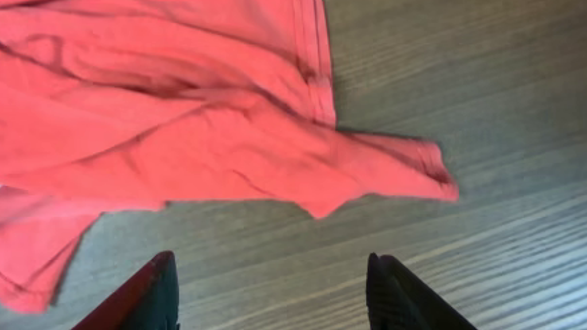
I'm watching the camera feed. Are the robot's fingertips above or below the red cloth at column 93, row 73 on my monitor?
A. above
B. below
B.
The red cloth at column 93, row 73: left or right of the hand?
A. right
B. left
B.
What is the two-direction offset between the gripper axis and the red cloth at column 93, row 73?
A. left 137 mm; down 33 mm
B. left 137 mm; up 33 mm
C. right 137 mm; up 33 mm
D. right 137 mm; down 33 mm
A.
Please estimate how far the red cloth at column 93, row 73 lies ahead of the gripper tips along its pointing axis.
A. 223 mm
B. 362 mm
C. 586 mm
A.
